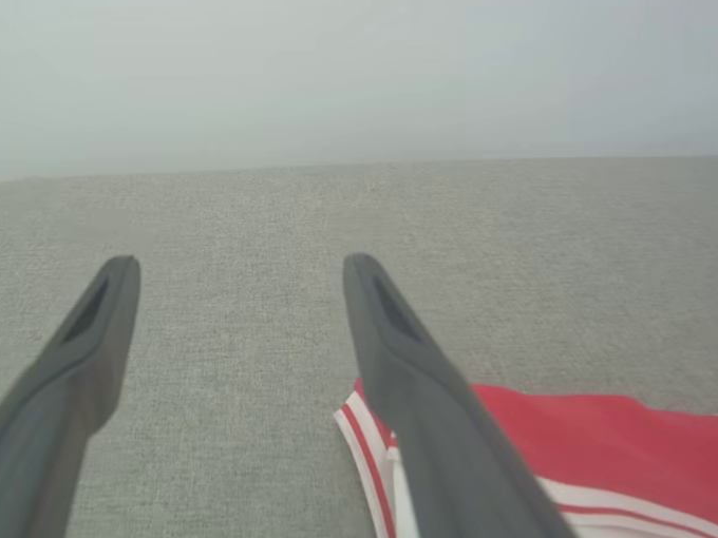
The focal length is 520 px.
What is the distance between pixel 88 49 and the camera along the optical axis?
0.484 metres

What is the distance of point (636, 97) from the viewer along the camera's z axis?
617 mm

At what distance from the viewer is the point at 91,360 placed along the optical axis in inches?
2.89

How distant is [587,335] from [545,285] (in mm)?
40

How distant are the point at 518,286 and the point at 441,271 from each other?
4.2 cm

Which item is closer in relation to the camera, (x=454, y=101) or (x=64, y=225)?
(x=64, y=225)

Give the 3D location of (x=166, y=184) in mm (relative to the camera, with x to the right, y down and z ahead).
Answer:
(-157, -70, 402)

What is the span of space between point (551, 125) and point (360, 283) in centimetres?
59.5

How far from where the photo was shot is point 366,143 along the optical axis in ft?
1.974

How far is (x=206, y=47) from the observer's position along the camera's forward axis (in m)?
0.504

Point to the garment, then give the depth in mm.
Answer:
[653, 441], 232 mm

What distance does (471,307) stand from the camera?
297mm

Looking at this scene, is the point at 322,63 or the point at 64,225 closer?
the point at 64,225

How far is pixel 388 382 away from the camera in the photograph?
84mm

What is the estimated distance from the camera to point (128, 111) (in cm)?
53.2

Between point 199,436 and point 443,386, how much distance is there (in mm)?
175

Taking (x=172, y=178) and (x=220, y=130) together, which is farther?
(x=220, y=130)

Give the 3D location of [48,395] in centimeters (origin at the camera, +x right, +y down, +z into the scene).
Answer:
(-4.3, 1.8, 6.6)
